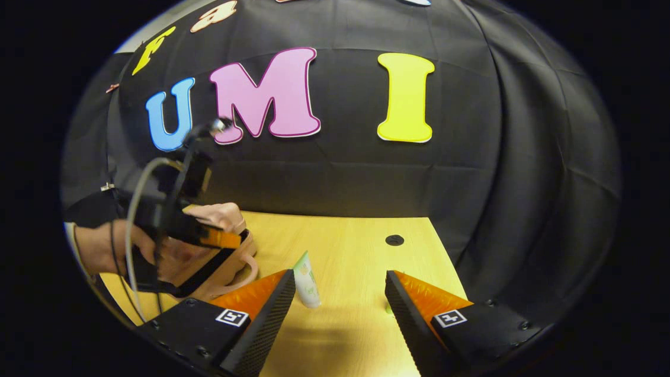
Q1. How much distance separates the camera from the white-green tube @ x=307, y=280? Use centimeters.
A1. Roughly 27.1 cm from the viewpoint.

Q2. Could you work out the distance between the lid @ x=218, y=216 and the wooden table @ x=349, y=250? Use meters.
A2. Around 0.343 m.

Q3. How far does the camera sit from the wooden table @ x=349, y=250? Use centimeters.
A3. About 48.7 cm from the camera.

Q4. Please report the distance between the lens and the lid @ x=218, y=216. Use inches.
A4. It's 14.2 in away.

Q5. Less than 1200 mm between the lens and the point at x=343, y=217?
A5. yes

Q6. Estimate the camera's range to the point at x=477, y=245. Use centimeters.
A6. Roughly 55.9 cm from the viewpoint.

